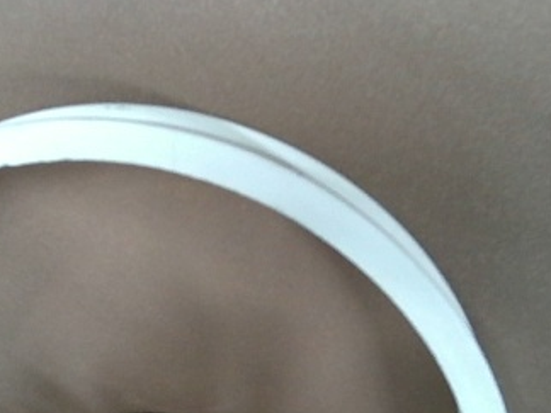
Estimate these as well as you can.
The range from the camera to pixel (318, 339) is 14cm.
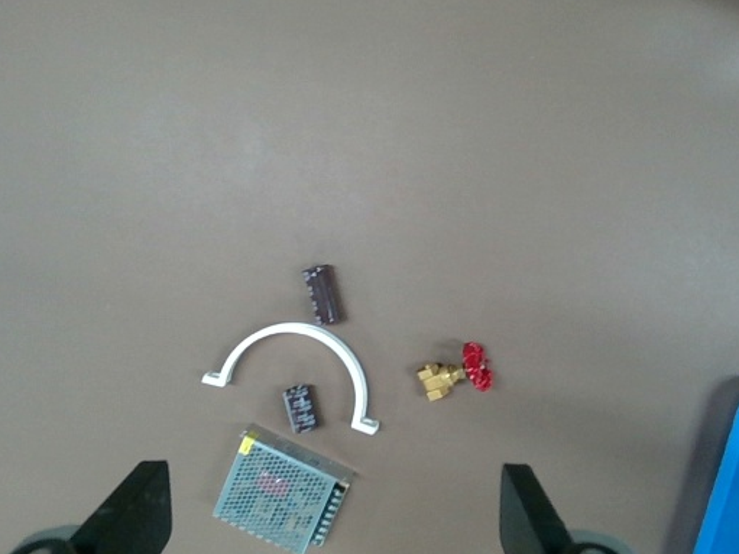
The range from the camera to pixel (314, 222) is 62cm.
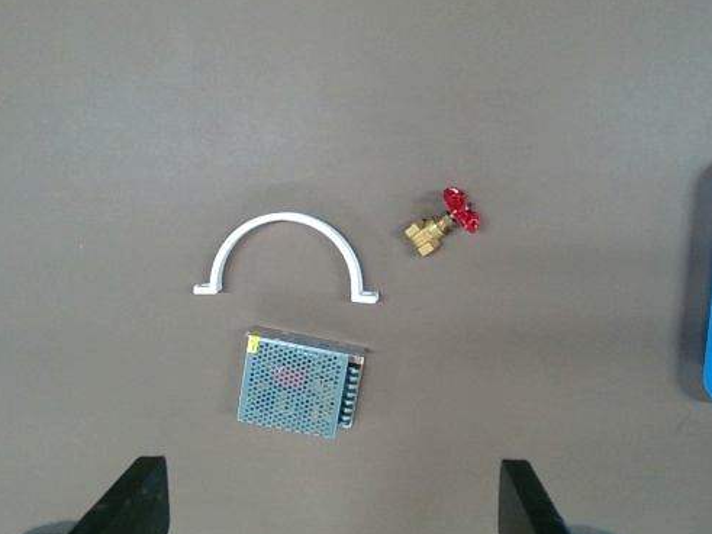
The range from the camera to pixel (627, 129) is 58cm.
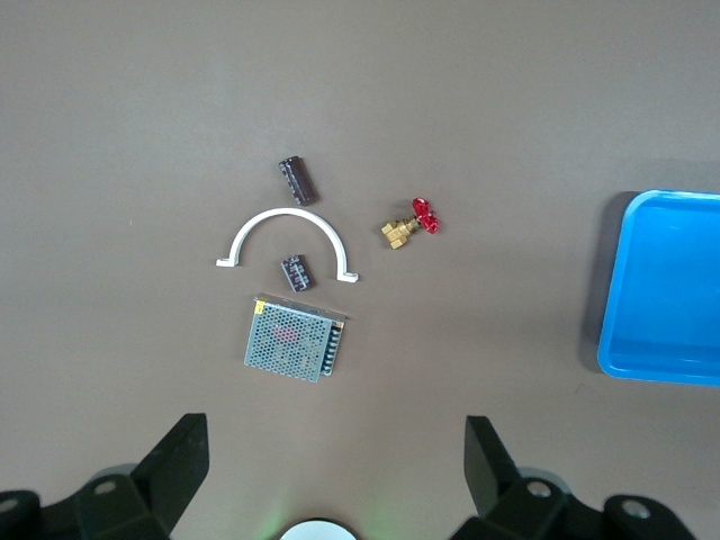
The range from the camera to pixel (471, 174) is 60cm.
